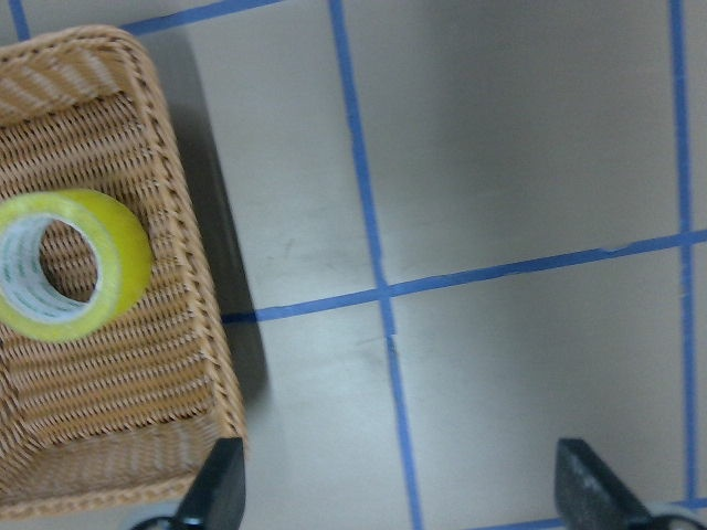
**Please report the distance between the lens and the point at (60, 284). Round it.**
41 centimeters

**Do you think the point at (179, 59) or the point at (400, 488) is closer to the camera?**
the point at (179, 59)

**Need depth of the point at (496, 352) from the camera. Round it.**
43 centimeters

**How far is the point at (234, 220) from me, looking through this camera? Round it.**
42 centimeters

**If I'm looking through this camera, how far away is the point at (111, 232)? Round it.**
36 centimeters

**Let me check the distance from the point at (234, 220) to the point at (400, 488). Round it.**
28 centimeters

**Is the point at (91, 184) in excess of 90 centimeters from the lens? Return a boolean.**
false

